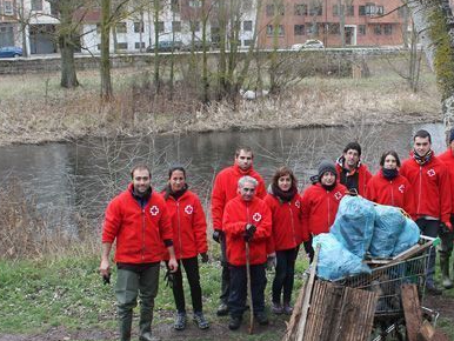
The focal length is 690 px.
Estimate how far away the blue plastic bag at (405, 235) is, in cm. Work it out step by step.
Opposite edges: (411, 218), (394, 256)
True size ≈ 37.1 cm
Size in the image = √((411 − 394)² + (256 − 218)²) = 42 px
Depth = focal length × true size ÷ size in the image = 690 × 37.1 ÷ 42 = 609.5 cm
